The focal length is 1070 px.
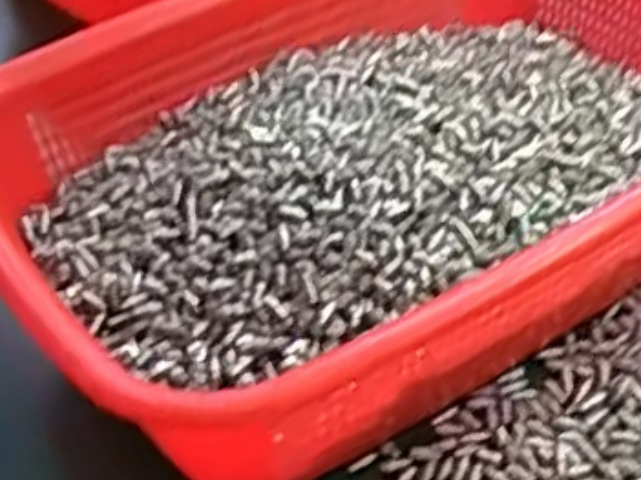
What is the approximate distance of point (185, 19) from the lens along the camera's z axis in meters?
0.44

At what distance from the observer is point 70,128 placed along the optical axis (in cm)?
43.4

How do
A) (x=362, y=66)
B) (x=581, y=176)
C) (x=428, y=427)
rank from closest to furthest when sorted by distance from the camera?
(x=428, y=427) → (x=581, y=176) → (x=362, y=66)

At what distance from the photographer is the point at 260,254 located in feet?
1.21

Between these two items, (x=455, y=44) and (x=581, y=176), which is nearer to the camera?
(x=581, y=176)

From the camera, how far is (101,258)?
38.5 cm

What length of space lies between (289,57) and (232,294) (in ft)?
0.45

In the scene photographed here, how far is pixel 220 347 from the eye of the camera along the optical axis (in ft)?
1.17

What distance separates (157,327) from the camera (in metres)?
0.36

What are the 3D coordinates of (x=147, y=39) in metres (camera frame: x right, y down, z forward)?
(-0.067, -0.078, 0.432)

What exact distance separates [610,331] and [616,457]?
5.5cm

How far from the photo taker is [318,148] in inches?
15.37

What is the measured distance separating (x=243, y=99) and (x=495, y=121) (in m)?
0.10

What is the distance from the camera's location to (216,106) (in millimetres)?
438

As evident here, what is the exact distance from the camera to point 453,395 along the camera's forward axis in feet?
1.17

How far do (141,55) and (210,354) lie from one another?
0.14m

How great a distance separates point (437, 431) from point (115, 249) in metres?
0.13

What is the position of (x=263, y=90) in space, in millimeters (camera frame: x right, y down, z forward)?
(-22, -60, 441)

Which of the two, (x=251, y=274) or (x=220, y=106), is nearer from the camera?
(x=251, y=274)

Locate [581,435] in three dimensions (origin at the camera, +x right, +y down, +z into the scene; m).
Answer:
(0.086, 0.064, 0.344)

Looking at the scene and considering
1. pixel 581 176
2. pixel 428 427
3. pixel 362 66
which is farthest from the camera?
pixel 362 66

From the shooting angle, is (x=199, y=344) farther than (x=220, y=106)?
No

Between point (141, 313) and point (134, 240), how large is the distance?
32mm
